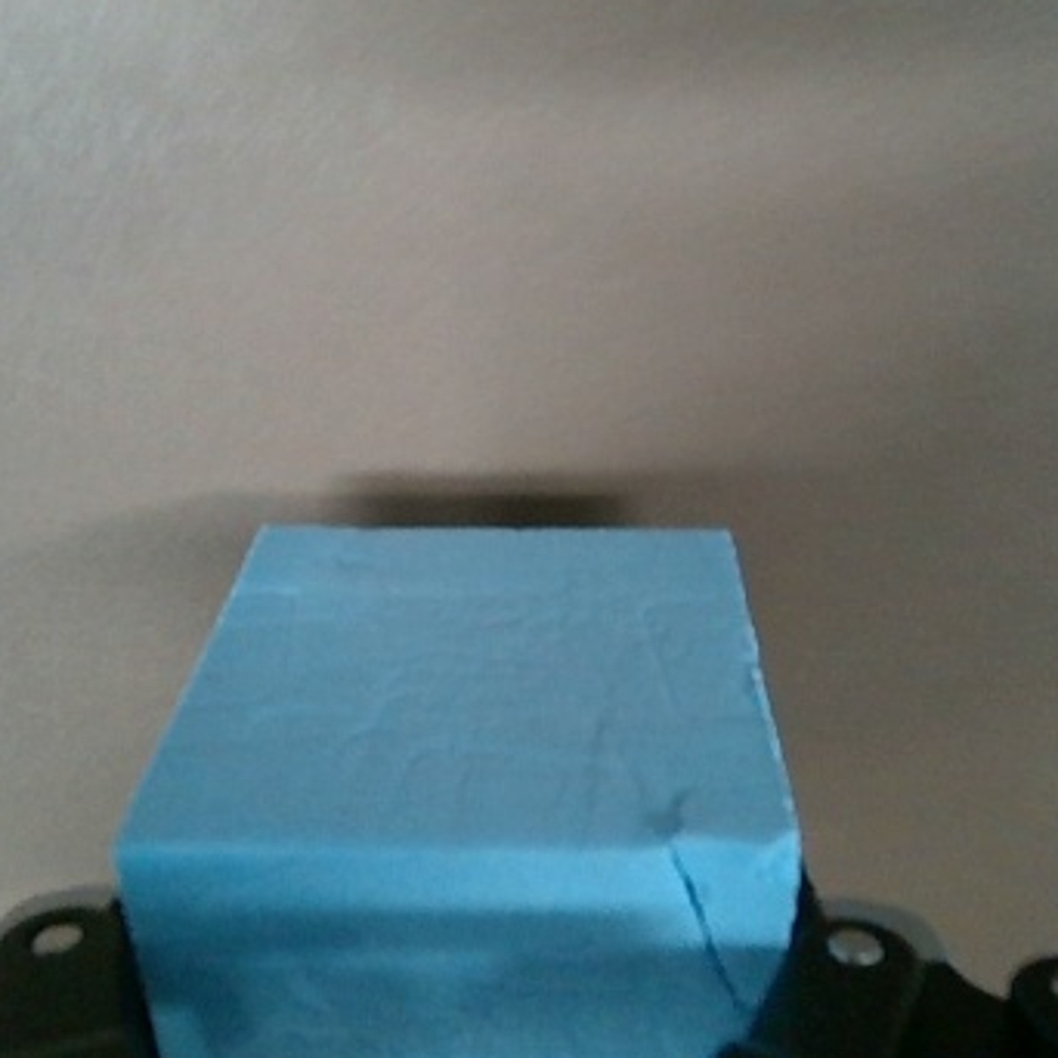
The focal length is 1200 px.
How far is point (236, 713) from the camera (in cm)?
12.7
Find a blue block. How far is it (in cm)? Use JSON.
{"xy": [462, 849], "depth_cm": 11.1}
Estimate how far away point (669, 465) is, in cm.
18.0
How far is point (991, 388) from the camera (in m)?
0.176
